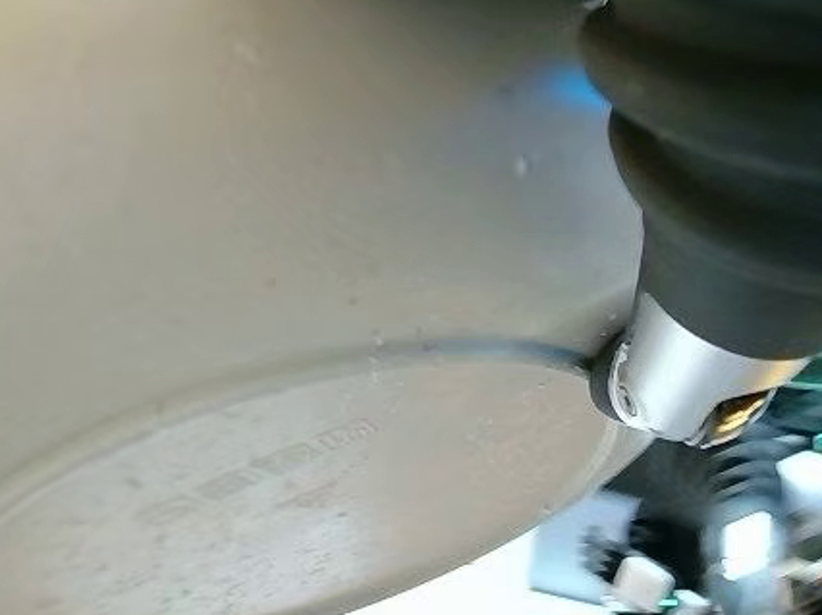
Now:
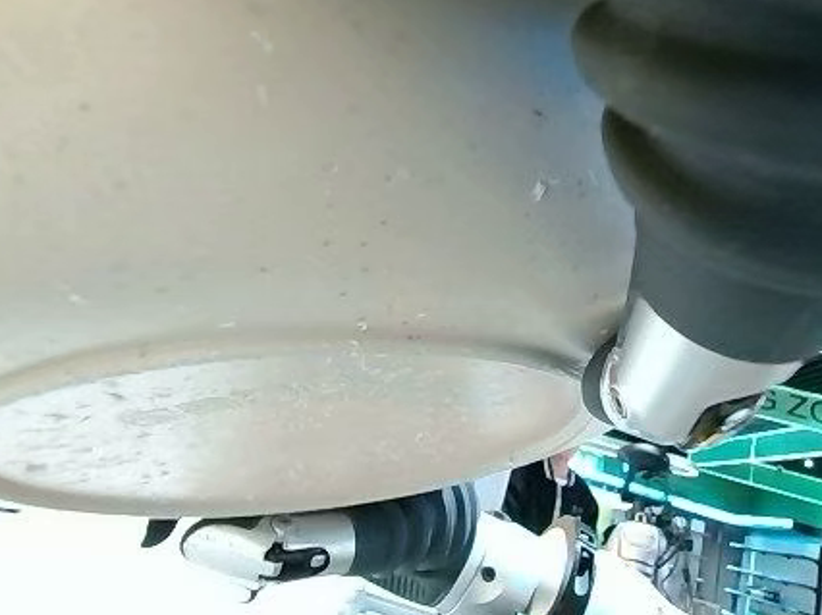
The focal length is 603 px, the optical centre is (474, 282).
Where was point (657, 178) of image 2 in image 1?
on the gripper
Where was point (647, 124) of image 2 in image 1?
on the gripper
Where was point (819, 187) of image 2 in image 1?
on the gripper
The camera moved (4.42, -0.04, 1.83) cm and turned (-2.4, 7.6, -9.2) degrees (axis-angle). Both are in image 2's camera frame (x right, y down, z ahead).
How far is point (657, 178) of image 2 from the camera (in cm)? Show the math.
Match in image 1: it moves with the camera, so can't triangulate
Estimated depth ≈ 8.0 cm
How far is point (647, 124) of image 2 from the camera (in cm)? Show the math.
Match in image 1: it moves with the camera, so can't triangulate
Estimated depth ≈ 7.3 cm
